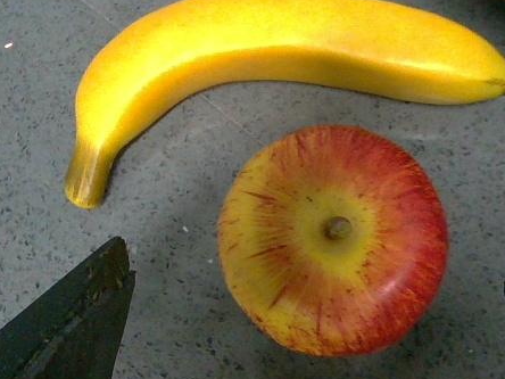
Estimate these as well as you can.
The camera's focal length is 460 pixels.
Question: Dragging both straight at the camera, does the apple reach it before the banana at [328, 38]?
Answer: Yes

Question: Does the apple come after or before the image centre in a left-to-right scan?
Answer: After

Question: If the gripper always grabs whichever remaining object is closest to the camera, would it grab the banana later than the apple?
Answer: Yes

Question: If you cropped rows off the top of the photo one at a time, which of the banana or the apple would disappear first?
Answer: The banana

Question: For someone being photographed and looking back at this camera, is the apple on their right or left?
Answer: Left

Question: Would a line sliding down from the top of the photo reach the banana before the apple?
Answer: Yes

